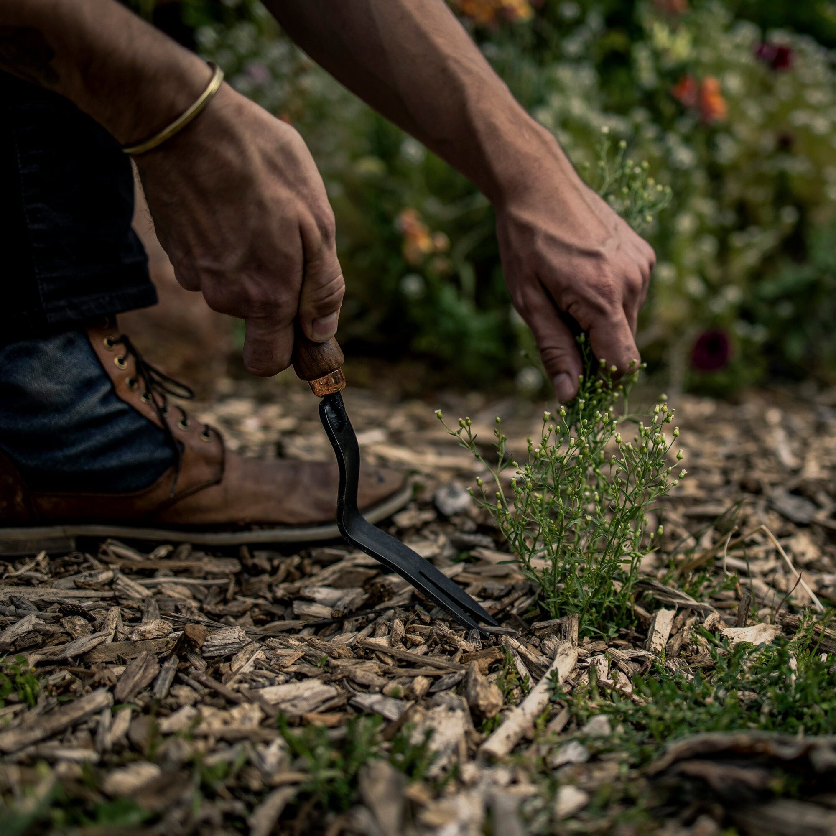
**Question:** Which one is closer to the lens, the weed plant @ (582,495) or the brass bangle bracelet, in this image?
**Answer:** It looks like the brass bangle bracelet is nearer.

**Question:** Estimate depth: the black metal tool shaft @ (348,464). Give it in cm.
**Answer:** Its depth is about 72.3cm.

**Question:** Tell me the distance between the camera and the pale wood shard @ (530,704). Give it in cm.
**Answer:** Maybe 63.3cm.

**Question:** Estimate depth: the spot at pixel (32,607). Give it in cm.
**Answer:** I'd say 72.2cm.

**Question:** Camera-to-spot at pixel (145,294) range? Give it in cm.
**Answer:** That's 81.3cm.

**Question:** distance from the spot at pixel (145,294) to the brass bangle bracelet @ (181,118)? Give it in cm.
**Answer:** Best guess: 25.1cm.

**Question:** Quick one: depth of the spot at pixel (673,600)? Give it in cm.
**Answer:** The spot at pixel (673,600) sits about 73.5cm away.

